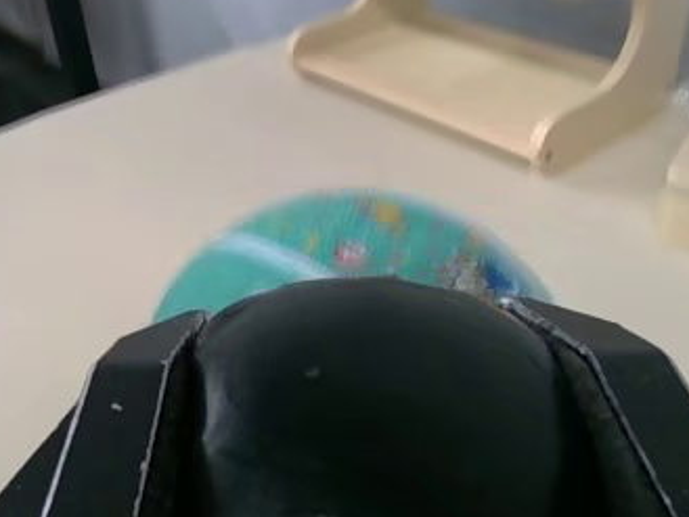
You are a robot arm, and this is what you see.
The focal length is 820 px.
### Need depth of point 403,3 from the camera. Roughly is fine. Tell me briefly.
About 894 millimetres.

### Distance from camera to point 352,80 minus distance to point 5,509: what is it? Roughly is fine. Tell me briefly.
727 millimetres behind.

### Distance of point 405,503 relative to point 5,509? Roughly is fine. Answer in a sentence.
They're about 31 millimetres apart.

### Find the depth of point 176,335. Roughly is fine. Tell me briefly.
Close to 80 millimetres.

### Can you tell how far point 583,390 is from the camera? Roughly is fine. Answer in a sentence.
Its depth is about 75 millimetres.

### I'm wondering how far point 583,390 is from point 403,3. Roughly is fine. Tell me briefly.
Looks like 869 millimetres.

